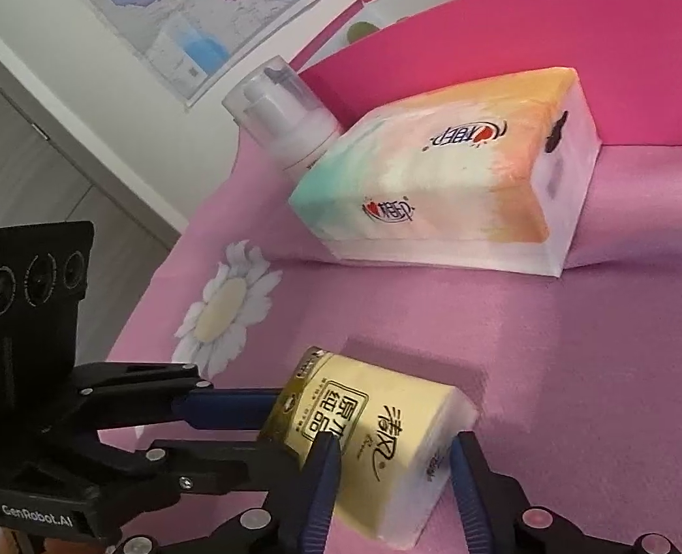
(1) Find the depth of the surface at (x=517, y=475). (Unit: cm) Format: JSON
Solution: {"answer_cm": 10.0}
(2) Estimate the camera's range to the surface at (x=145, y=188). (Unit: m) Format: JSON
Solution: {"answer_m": 1.385}
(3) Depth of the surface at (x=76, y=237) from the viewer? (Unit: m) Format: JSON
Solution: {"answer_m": 0.164}
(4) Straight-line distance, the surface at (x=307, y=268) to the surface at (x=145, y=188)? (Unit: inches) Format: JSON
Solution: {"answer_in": 54.4}
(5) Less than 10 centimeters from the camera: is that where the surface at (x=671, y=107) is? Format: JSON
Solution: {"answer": false}
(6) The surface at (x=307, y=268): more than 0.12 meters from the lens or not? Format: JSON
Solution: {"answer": true}
